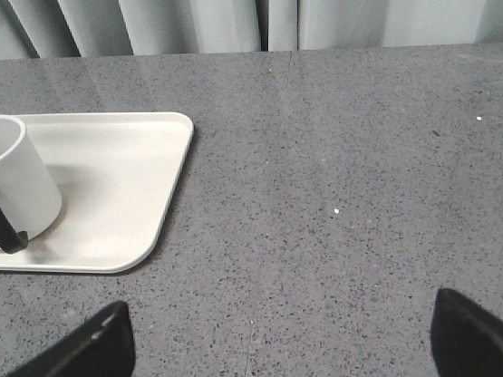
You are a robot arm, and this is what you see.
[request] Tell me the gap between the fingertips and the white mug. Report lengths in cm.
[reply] 35.6cm.
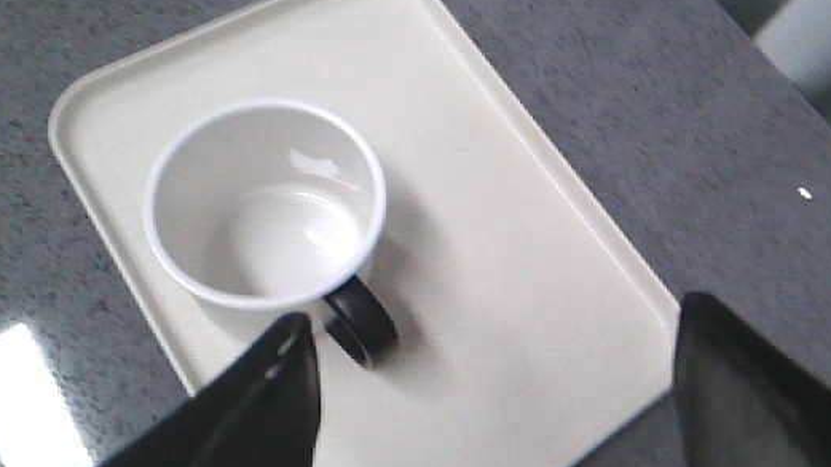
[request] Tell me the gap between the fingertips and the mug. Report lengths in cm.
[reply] 31.7cm.
